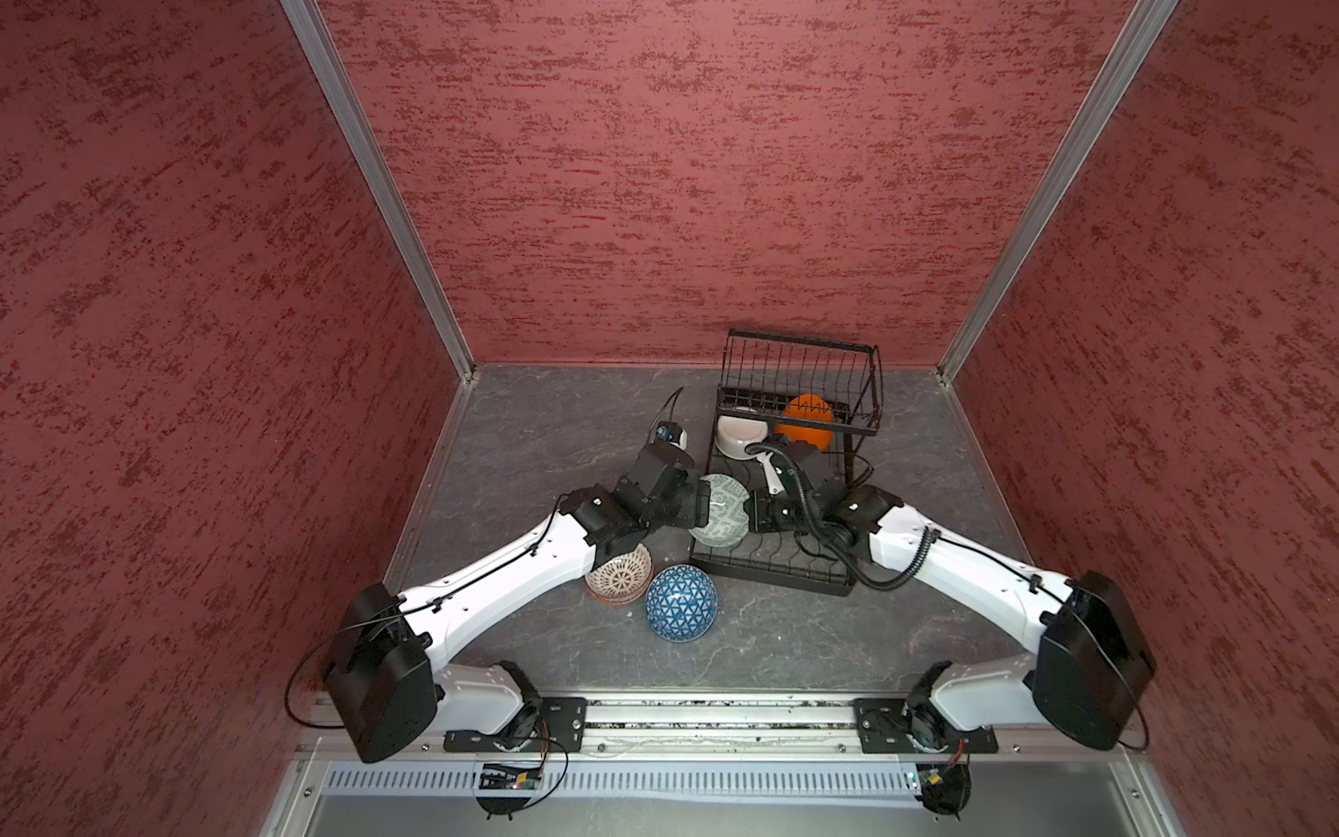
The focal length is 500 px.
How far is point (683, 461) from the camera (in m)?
0.615
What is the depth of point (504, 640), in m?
0.833
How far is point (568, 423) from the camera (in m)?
1.126
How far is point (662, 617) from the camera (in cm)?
82.5
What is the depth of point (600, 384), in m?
1.206
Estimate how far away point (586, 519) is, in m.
0.553
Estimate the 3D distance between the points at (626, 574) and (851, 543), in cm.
43.6
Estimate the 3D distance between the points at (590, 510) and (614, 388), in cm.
66.8
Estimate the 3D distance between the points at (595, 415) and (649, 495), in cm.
57.6
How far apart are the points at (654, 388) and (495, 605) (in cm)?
78.1
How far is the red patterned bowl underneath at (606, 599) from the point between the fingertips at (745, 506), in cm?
27.1
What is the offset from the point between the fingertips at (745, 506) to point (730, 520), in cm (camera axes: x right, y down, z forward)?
-2.4, 2.8, 1.8
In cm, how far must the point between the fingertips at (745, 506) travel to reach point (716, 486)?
6.0
